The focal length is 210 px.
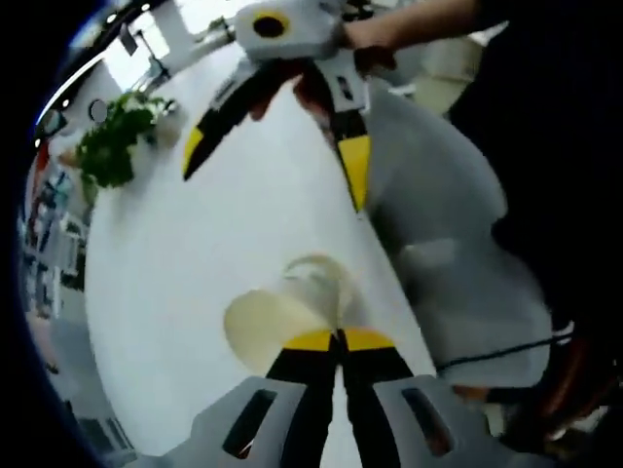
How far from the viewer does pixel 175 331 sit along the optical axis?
0.954ft

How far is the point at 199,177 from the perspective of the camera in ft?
1.300

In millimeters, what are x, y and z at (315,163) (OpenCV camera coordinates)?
(-33, -142, 366)

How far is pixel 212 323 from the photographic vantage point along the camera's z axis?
29.3 cm

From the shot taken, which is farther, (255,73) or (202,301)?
(202,301)

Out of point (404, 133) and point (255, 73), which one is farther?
point (404, 133)

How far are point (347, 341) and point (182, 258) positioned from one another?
39.4cm

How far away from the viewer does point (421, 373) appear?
0.241 meters

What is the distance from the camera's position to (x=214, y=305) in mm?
302

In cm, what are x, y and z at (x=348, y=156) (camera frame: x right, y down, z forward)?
(0.9, -5.2, 12.3)

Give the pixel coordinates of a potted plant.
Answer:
[112, 151]

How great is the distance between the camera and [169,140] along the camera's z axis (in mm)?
456

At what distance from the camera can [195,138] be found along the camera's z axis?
13.9 cm

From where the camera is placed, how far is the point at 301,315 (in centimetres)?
9.3

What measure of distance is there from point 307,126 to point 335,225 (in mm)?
247

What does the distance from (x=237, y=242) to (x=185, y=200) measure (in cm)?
20.3

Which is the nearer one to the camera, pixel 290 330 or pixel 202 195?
pixel 290 330

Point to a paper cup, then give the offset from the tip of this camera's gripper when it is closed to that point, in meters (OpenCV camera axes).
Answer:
(268, 322), offset (-0.030, -0.010, -0.032)

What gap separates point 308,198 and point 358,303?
0.617 ft

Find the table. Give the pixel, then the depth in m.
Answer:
(175, 263), 0.334 m
